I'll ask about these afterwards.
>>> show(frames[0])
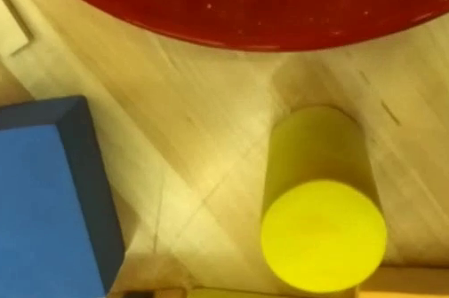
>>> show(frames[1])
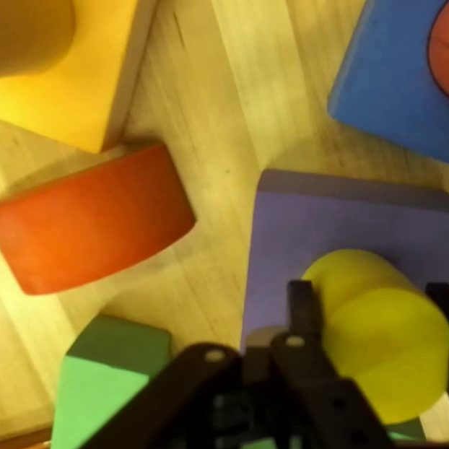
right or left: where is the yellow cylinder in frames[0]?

right

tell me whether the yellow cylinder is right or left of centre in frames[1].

right

